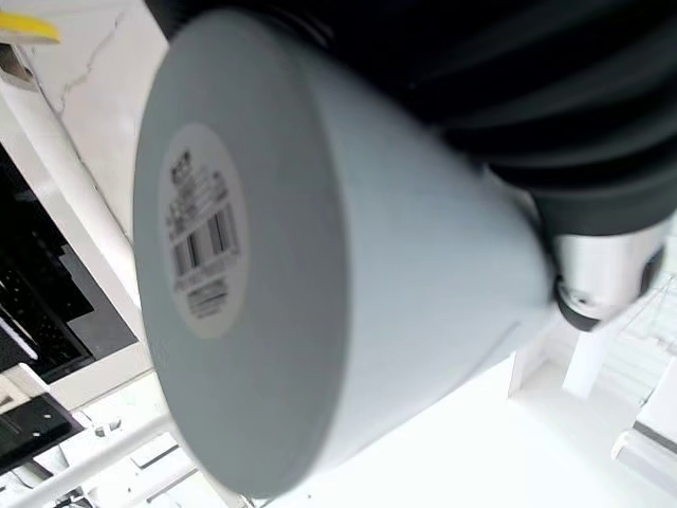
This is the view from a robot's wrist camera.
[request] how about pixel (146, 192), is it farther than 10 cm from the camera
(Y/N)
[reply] N
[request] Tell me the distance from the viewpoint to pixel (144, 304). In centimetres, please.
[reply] It's 9.0 cm away.
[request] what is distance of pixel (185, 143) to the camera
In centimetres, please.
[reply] I'd say 6.5 cm.
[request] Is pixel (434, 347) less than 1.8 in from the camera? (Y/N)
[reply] N
